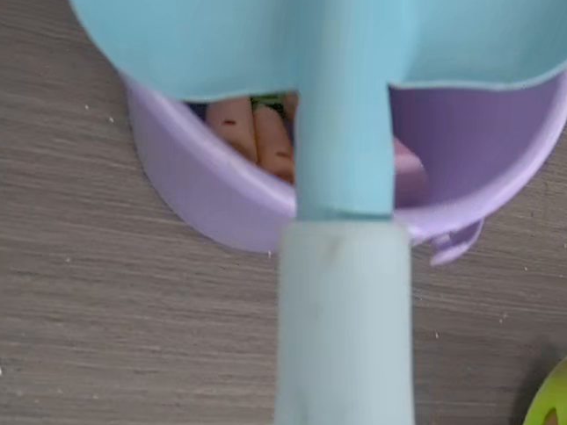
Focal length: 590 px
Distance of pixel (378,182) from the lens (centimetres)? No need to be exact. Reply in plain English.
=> The camera is 8 cm from pixel (378,182).
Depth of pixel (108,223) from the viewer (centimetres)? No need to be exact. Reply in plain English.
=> It's roughly 35 cm from the lens.
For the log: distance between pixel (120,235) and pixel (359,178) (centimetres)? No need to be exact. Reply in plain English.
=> They're about 29 cm apart.
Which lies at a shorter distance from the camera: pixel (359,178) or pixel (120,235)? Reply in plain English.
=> pixel (359,178)
